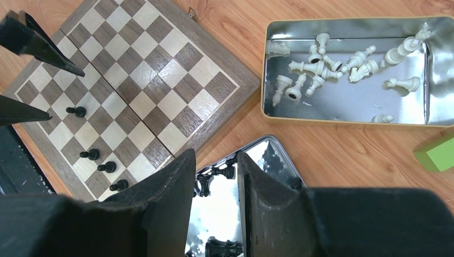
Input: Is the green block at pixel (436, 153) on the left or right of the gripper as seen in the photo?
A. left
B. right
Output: B
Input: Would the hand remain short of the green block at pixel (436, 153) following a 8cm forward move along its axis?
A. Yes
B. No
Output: B
